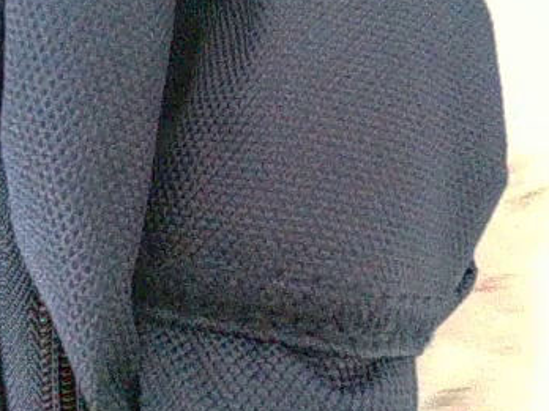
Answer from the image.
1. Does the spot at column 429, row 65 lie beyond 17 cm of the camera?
No
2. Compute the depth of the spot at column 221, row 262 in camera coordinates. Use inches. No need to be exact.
3 in
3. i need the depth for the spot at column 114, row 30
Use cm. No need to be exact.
6 cm
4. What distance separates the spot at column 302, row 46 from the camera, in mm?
75 mm
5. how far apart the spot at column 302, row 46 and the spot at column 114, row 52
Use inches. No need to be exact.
1 in
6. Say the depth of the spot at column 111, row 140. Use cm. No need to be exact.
6 cm
